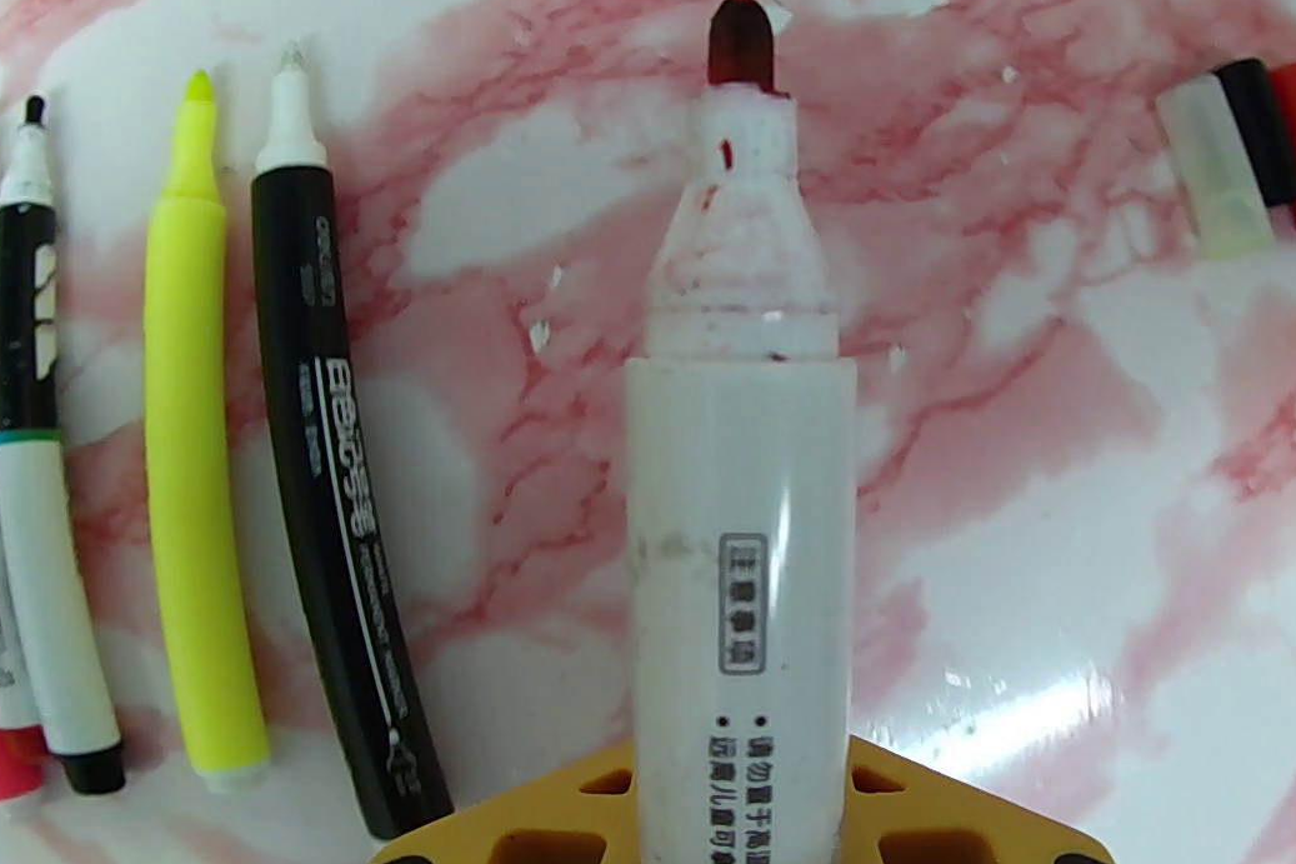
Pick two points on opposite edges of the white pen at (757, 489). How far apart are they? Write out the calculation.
Actual size ≈ 1.5 cm
Edge pixels: (627, 491), (855, 488)
Size in pixels = √((855 − 627)² + (491 − 488)²) = 228 px
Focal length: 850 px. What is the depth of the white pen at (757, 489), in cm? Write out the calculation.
Depth = focal length × actual size ÷ size in pixels = 850 × 1.5 ÷ 228 = 5.6 cm
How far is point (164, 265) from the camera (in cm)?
11.1
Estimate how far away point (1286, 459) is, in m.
0.149
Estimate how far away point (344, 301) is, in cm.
12.2
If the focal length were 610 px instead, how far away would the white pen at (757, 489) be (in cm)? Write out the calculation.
Depth = focal length × actual size ÷ size in pixels = 610 × 1.5 ÷ 228 = 4.0 cm
